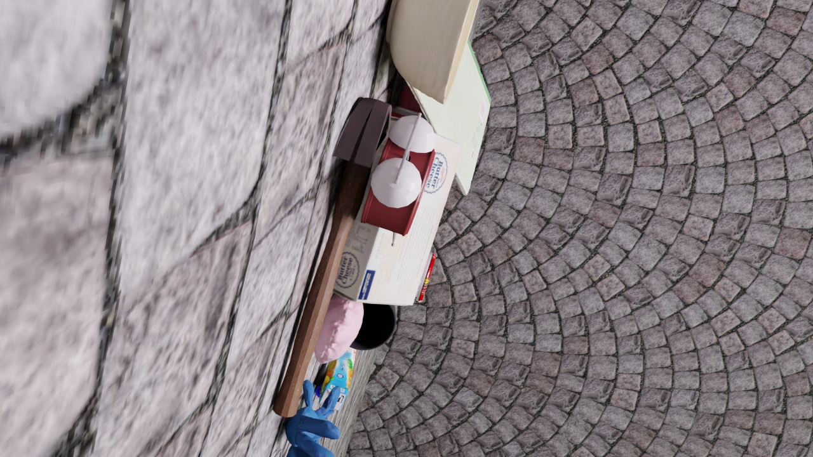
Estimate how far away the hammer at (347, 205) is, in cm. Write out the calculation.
Opposite edges: (373, 98), (274, 410)
Actual size across the line of sight ≈ 32.0 cm
Size in the image = √((373 − 274)² + (410 − 98)²) = 327 px
Focal length ≈ 580 px
Depth = focal length × actual size ÷ size in the image = 580 × 32.0 ÷ 327 = 56.8 cm
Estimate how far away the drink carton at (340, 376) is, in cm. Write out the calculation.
Opposite edges: (353, 348), (334, 411)
Actual size across the line of sight ≈ 10.2 cm
Size in the image = √((353 − 334)² + (411 − 348)²) = 66 px
Depth = focal length × actual size ÷ size in the image = 580 × 10.2 ÷ 66 = 89.6 cm
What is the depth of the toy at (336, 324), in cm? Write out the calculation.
Opposite edges: (344, 297), (323, 363)
Actual size across the line of sight ≈ 8.1 cm
Size in the image = √((344 − 323)² + (363 − 297)²) = 69 px
Depth = focal length × actual size ÷ size in the image = 580 × 8.1 ÷ 69 = 68.1 cm
